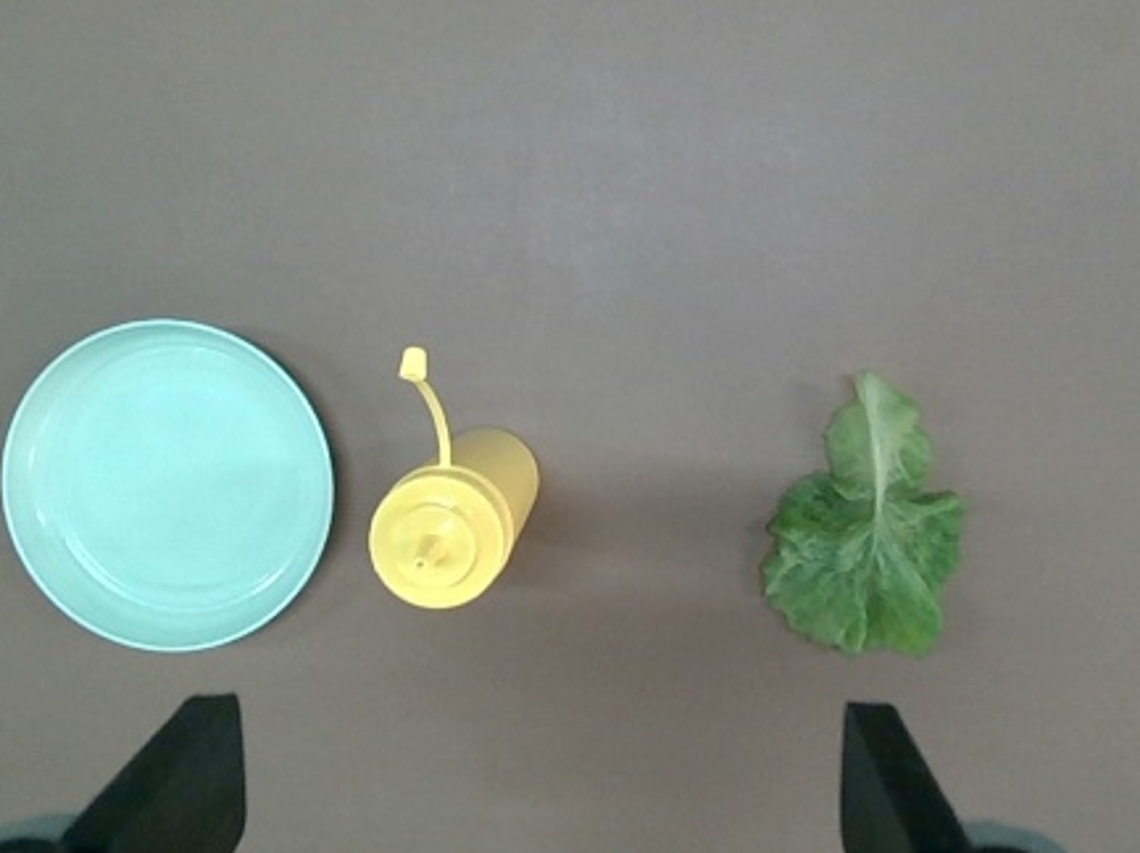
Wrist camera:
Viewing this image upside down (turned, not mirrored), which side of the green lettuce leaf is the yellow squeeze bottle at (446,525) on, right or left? Right
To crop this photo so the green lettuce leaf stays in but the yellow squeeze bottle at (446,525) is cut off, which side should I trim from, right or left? Left
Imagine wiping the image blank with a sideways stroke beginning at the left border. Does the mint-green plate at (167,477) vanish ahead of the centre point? Yes
